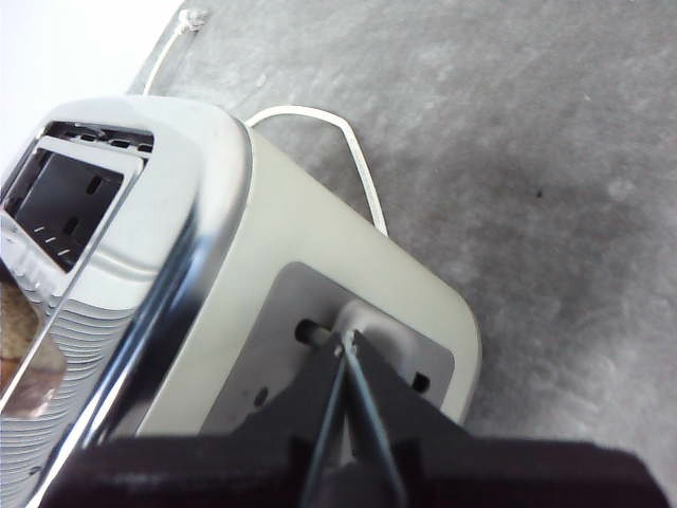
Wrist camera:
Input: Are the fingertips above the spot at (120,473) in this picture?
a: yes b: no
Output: a
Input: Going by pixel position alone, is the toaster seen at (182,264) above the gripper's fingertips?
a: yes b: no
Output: a
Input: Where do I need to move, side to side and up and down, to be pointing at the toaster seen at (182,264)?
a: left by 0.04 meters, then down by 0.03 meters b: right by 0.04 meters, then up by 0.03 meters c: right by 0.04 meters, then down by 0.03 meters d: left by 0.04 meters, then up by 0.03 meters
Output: d
